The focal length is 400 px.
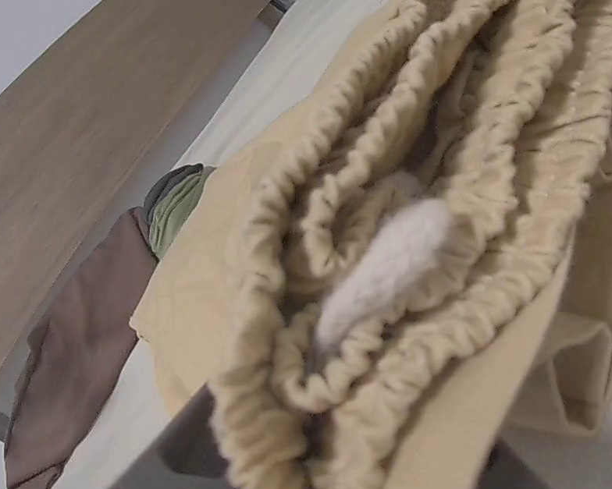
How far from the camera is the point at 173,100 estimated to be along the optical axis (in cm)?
103.6

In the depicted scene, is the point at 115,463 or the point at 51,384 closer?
the point at 115,463

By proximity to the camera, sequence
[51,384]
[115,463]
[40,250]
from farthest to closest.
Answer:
[40,250] > [51,384] > [115,463]

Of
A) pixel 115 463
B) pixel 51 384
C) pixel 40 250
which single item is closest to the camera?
pixel 115 463

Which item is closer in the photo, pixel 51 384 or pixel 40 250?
pixel 51 384

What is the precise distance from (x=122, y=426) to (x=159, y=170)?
816mm

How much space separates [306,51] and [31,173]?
745mm

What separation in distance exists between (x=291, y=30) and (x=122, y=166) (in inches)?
21.14

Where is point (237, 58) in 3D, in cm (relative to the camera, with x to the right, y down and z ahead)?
(-22.1, -56.6, 116.1)

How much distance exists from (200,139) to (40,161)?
0.403 metres

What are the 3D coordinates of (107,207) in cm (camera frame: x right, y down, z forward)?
(-47.9, -6.8, 93.5)

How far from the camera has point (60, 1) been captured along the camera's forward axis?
936 mm

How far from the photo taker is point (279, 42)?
86.2 centimetres

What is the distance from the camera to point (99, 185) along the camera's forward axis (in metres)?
0.929

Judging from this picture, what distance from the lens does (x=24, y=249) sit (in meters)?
0.838

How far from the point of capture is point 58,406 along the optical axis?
414 millimetres

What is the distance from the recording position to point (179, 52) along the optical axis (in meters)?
1.052

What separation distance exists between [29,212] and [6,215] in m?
0.054

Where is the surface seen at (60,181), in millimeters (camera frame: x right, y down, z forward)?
(-588, -119, 886)

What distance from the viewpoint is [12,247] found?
82.4 cm

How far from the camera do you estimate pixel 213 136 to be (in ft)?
2.406

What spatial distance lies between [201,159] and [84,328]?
36.1 centimetres
